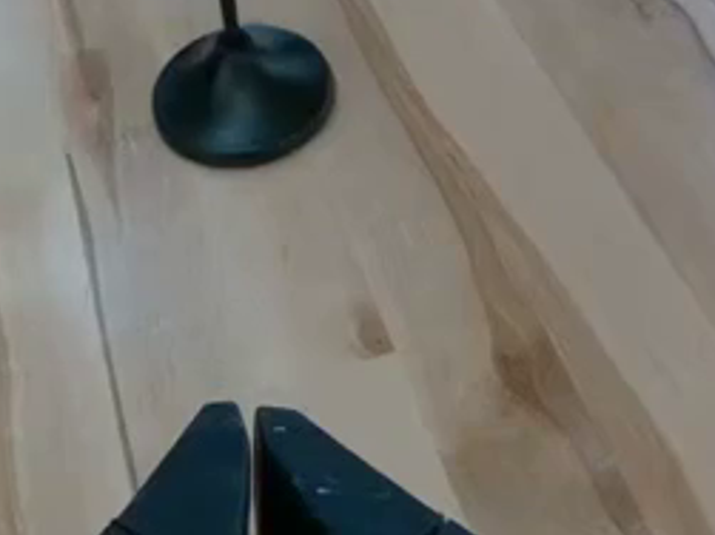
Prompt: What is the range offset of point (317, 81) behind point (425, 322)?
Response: 49 millimetres

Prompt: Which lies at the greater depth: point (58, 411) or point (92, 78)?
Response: Point (92, 78)

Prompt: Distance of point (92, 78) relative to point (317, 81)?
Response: 94 millimetres

